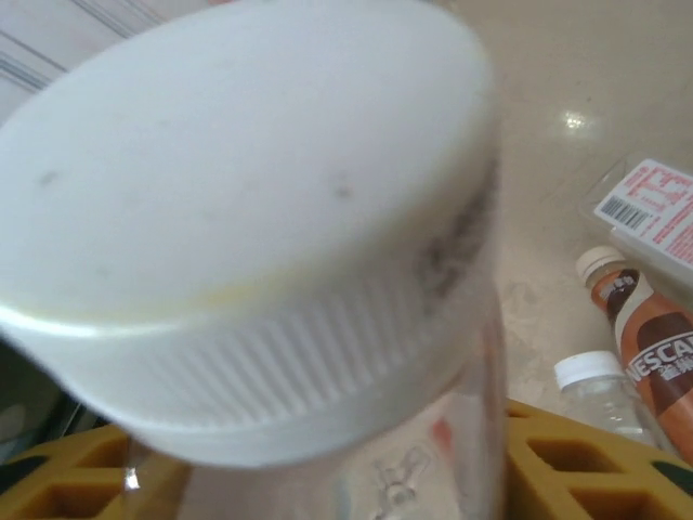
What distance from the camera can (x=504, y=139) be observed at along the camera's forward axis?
0.442 metres

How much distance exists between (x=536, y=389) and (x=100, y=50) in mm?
605

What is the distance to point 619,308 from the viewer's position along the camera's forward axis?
0.281 m

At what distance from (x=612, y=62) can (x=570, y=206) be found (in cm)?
14.8

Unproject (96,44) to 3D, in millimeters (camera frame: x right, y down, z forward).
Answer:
(-301, -259, 516)

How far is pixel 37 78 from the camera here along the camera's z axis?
0.497 metres

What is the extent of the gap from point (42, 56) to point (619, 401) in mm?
669

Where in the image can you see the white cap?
(248, 216)

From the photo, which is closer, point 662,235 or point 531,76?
point 662,235

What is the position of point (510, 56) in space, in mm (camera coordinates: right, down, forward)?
(187, -225, 476)

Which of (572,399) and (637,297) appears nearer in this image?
(637,297)

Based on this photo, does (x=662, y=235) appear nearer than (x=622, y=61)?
Yes

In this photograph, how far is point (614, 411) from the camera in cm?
29.7

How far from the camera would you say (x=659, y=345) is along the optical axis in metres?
0.248

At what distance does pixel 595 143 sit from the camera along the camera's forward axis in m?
0.376

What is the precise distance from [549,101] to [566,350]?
24.8 cm

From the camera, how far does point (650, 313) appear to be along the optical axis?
264 mm

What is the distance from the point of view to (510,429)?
72 millimetres
